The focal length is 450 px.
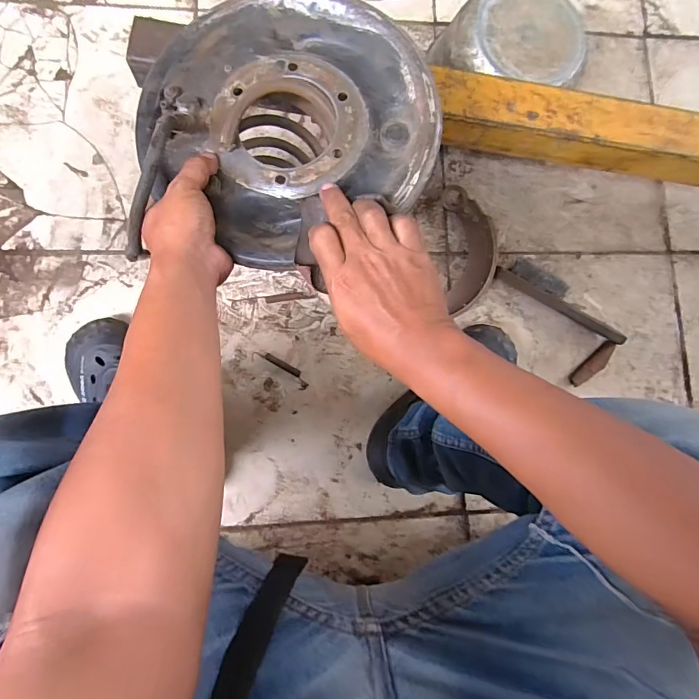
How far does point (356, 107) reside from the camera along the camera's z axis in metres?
0.389

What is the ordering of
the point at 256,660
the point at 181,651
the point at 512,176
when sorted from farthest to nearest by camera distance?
the point at 512,176 → the point at 256,660 → the point at 181,651

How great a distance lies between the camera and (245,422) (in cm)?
66.8

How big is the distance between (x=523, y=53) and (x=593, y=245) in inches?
13.20

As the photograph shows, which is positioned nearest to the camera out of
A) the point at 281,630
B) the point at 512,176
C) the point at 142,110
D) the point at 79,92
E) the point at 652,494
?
the point at 652,494

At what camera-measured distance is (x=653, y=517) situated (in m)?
0.249

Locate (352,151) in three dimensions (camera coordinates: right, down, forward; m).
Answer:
(0.001, -0.179, 0.384)

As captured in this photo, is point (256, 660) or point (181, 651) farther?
point (256, 660)

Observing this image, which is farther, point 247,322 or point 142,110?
point 247,322

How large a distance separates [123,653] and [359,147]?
37.6 cm

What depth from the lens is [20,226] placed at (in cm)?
60.5

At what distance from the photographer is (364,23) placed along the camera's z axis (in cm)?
38.6

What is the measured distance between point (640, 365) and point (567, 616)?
1.968ft

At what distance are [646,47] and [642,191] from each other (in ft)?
0.884

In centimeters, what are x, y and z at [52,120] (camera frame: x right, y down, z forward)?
(-45.0, -34.6, 60.5)

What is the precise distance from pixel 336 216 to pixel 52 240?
513 millimetres

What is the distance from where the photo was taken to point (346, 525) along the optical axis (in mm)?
694

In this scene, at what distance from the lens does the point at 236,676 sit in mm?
277

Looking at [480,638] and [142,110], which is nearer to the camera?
[480,638]

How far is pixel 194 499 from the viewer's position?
9.68 inches

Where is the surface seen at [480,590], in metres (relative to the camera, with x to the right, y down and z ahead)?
(0.089, 0.165, 0.342)

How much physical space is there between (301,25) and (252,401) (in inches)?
19.00

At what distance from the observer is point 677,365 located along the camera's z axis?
796 millimetres
